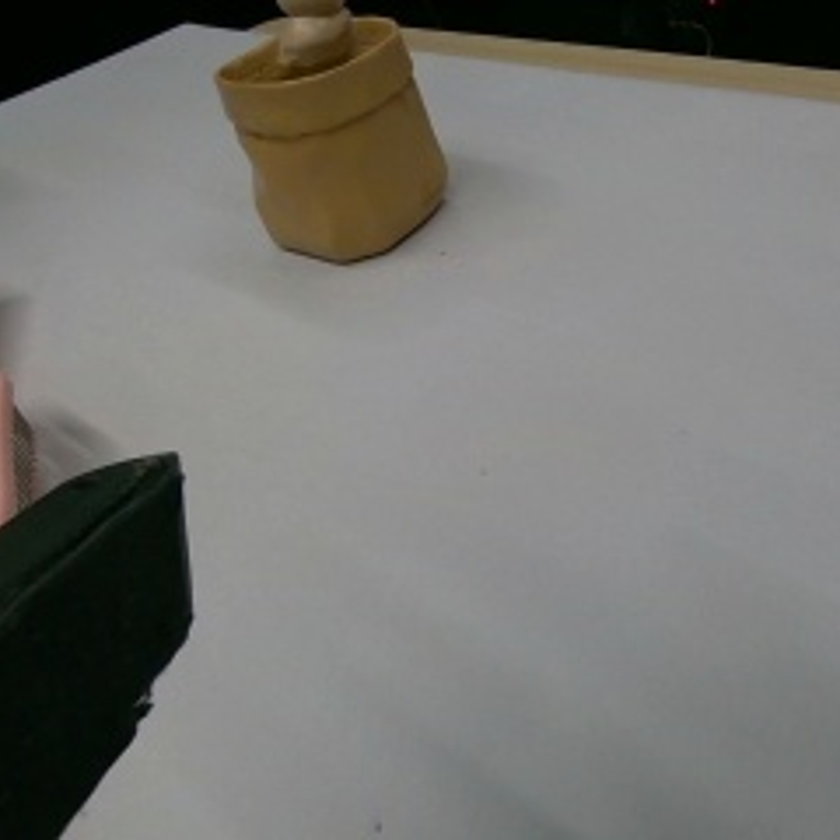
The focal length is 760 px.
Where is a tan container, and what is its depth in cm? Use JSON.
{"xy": [337, 134], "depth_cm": 28.4}
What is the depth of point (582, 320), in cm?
27.2
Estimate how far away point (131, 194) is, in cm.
40.6
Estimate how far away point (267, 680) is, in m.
0.187
